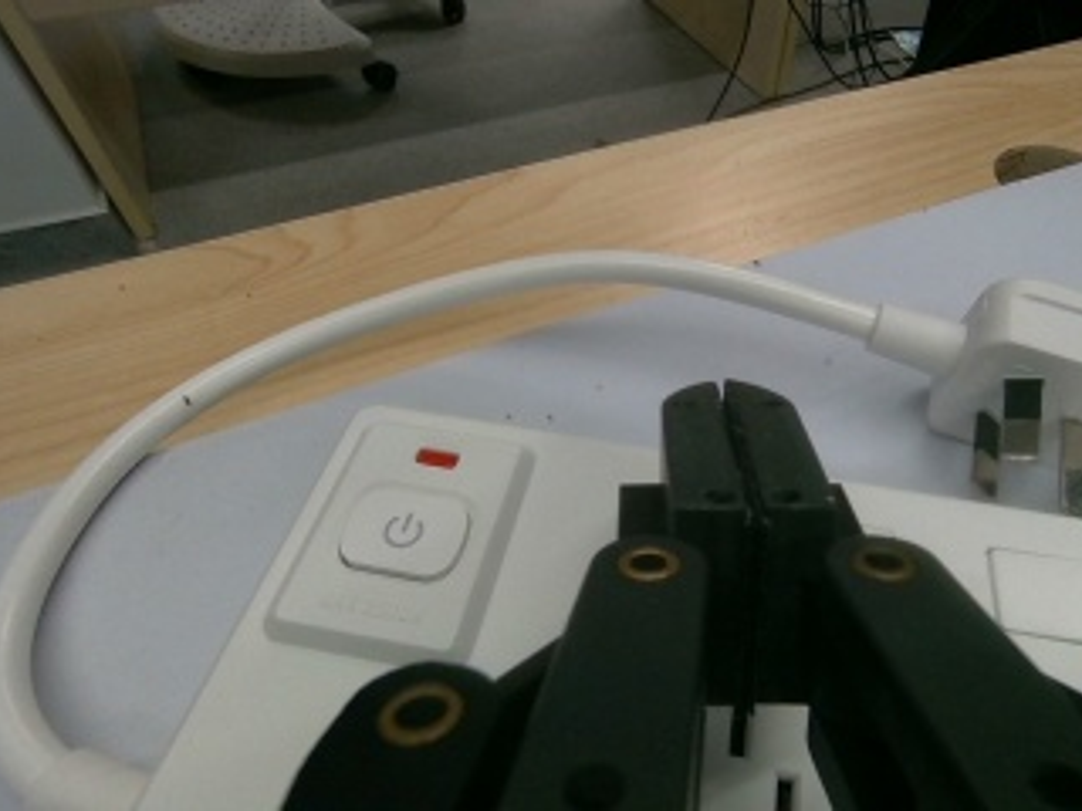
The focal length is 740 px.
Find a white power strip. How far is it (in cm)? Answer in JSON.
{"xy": [458, 515], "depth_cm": 11.1}
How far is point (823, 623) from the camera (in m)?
0.070
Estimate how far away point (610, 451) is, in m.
0.123
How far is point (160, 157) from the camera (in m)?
1.337
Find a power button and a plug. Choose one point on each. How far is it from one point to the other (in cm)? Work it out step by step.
Power button: pixel (404, 532), depth: about 10.8 cm
Plug: pixel (1056, 363), depth: about 13.1 cm
Difference across the image: about 11.2 cm
Depth difference = 13.1 - 10.8 = 2.3 cm
Distance = sqrt(difference across the image^2 + depth difference^2) = sqrt(11.2^2 + 2.3^2) = 11.4 cm
